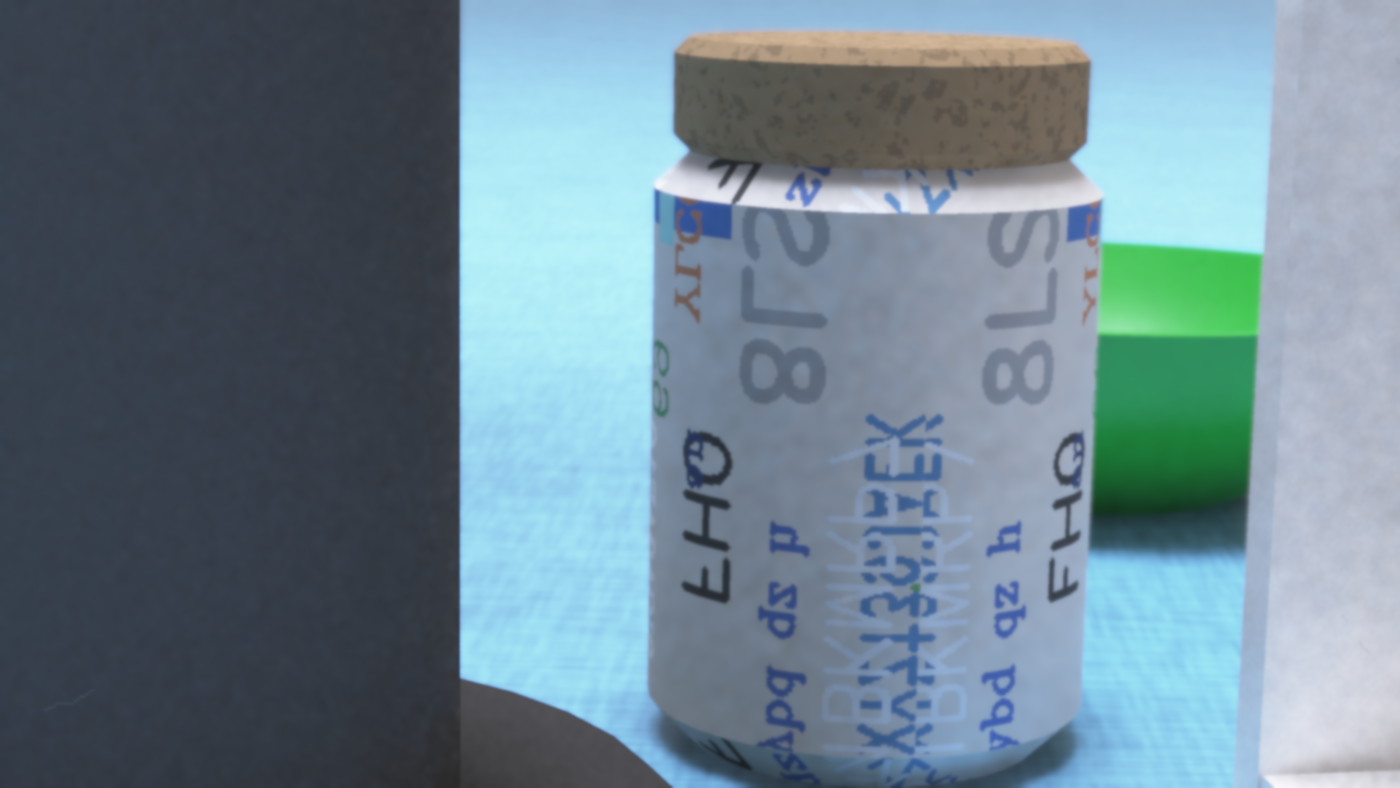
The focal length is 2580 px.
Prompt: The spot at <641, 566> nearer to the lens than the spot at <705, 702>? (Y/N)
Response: N

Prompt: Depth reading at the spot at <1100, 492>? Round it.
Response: around 49 cm

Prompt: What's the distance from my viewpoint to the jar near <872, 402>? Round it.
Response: around 32 cm

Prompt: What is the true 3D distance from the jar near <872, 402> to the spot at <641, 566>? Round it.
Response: around 14 cm

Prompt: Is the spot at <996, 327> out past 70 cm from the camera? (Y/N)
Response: N

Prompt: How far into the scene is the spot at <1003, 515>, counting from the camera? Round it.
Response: around 33 cm

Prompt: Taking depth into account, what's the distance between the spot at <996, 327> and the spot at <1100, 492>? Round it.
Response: around 17 cm

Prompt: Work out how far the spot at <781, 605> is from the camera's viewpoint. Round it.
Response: around 33 cm

